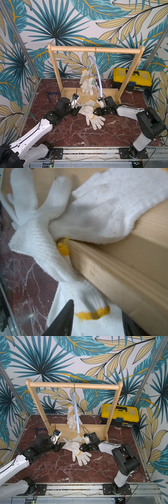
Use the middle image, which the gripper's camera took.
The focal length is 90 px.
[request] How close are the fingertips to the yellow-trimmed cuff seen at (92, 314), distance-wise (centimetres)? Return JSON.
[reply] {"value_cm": 1.1}
